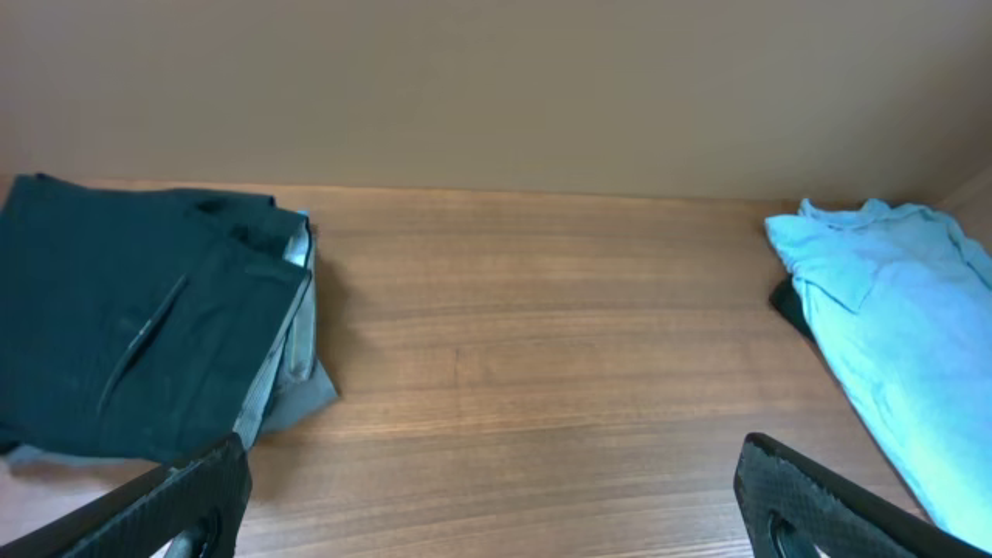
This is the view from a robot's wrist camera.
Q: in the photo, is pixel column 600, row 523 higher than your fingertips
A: Nope
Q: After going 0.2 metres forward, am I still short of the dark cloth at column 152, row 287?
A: Yep
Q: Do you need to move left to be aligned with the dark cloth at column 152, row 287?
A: Yep
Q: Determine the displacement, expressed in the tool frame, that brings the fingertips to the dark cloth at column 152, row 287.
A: 0.286 metres to the left; 0.116 metres down; 0.299 metres forward
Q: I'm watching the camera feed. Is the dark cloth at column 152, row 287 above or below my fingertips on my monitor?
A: Above
